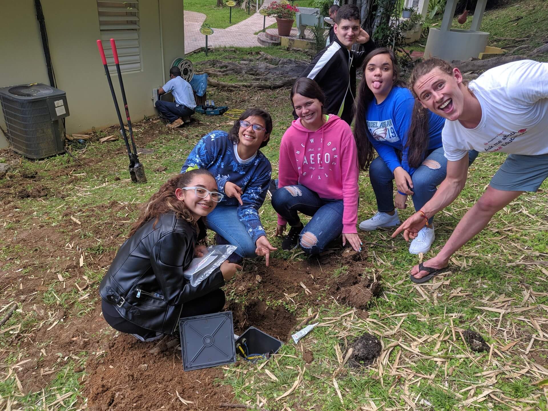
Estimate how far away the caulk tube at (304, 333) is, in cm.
260.4
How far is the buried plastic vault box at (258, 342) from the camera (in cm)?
256.2
